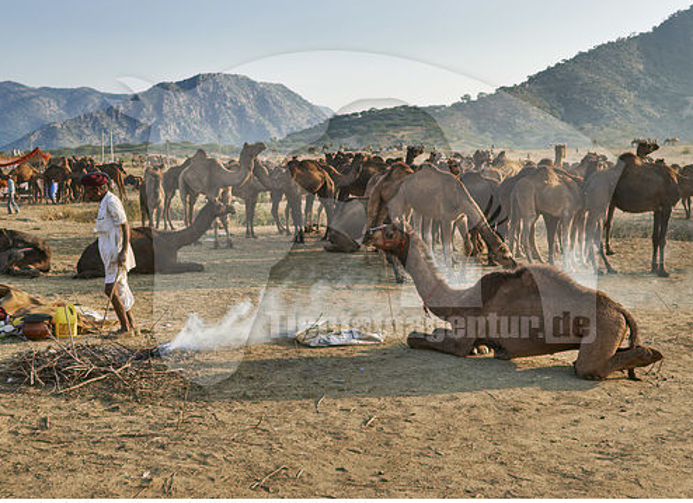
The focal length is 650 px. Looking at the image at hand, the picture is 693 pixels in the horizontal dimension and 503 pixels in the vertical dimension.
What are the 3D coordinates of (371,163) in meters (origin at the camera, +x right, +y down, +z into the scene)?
(0.68, -2.45, 17.94)

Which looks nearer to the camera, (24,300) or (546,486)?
(546,486)

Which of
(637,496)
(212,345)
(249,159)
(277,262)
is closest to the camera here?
(637,496)

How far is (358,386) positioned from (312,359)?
109cm

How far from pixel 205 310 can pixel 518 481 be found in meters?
6.68

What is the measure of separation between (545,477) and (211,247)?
48.1 feet

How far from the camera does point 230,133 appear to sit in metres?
11.9

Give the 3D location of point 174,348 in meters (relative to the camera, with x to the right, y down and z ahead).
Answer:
(-2.04, 1.15, 7.79)

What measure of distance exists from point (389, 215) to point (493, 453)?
8.14m

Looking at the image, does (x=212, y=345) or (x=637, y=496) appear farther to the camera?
(x=212, y=345)

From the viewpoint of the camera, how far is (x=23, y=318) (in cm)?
844

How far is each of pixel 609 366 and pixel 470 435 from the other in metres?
2.04

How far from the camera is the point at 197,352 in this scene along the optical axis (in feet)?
25.5

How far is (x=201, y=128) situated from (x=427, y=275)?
6673 mm

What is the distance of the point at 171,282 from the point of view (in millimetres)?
12625

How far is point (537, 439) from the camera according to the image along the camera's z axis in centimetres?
526

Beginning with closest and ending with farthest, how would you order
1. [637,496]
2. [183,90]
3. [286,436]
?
[637,496] → [286,436] → [183,90]

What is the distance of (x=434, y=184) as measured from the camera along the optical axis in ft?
40.0

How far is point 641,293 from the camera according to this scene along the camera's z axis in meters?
11.4

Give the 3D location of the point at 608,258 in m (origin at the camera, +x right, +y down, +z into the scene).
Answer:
(6.42, 0.17, 15.69)

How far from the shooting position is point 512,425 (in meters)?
5.56

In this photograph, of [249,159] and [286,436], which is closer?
[286,436]

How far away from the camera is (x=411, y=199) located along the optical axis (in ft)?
41.2
